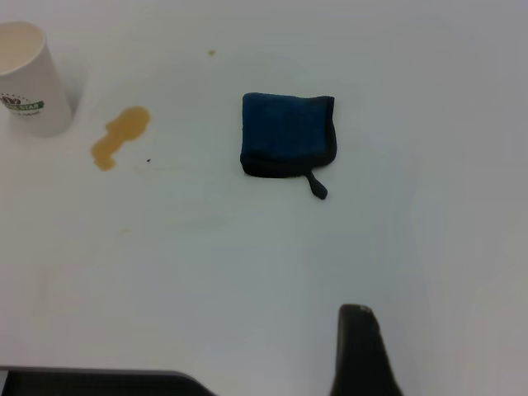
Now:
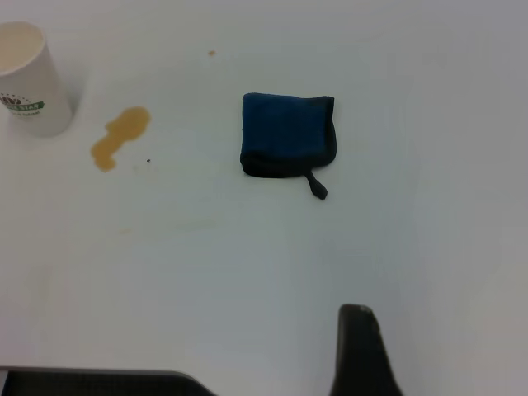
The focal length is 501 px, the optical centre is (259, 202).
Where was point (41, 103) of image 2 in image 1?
[41, 103]
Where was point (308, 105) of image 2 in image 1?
[308, 105]
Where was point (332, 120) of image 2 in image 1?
[332, 119]
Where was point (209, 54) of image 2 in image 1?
[208, 53]
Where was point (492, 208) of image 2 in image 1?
[492, 208]
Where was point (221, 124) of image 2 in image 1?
[221, 123]
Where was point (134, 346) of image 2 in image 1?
[135, 346]
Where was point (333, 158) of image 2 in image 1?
[333, 158]
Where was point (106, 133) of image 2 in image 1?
[105, 132]
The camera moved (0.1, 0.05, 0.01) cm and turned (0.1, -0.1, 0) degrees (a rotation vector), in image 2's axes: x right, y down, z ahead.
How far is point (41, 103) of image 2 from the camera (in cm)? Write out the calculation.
In image 1: (41, 103)
Lens distortion: small
Without the rotation = (41, 103) rotated by (-0.1, 0.1, 0) degrees = (42, 104)
Shift in x = 42 - 41 = 1 px, too small to triangulate
Depth ≈ 57.2 cm
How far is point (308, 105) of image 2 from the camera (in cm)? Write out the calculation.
In image 1: (308, 105)
Lens distortion: small
Without the rotation = (308, 105) rotated by (-0.1, 0.1, 0) degrees = (309, 106)
Shift in x = 309 - 308 = 1 px, too small to triangulate
Depth ≈ 61.1 cm
